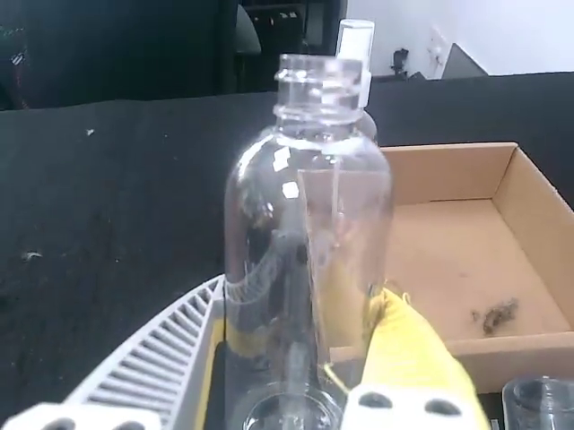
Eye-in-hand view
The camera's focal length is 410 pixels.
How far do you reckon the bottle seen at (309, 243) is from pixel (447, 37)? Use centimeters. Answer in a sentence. It comes to 148.2 cm.
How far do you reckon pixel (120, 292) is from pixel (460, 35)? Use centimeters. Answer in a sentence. It comes to 132.8 cm.
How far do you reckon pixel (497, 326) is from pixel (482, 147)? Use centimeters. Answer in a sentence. It comes to 12.3 cm.
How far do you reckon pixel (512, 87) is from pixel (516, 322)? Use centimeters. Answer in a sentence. It comes to 30.7 cm.
